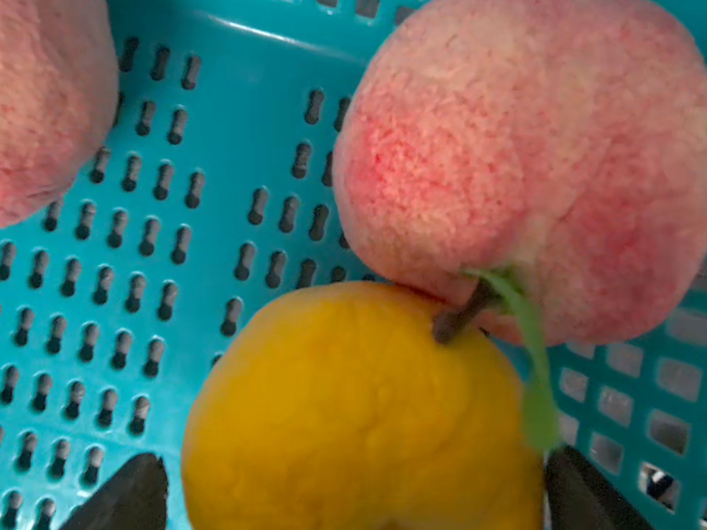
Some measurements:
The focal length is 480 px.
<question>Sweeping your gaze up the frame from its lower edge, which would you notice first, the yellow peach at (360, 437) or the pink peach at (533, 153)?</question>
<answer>the yellow peach</answer>
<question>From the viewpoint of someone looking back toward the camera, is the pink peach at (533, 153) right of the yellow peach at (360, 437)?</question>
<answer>no</answer>
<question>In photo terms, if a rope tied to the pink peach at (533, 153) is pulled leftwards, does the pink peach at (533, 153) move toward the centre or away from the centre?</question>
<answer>toward the centre</answer>
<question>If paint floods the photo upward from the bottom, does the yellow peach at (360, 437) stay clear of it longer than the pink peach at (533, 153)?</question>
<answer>no</answer>
